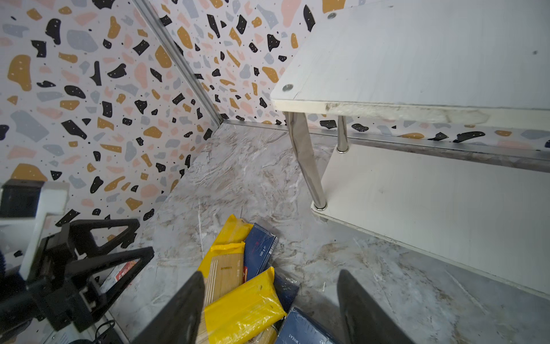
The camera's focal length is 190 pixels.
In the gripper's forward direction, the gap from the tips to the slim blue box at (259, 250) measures 27.2 cm.
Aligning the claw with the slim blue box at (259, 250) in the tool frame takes 3.0 cm to the left and 27.6 cm down.
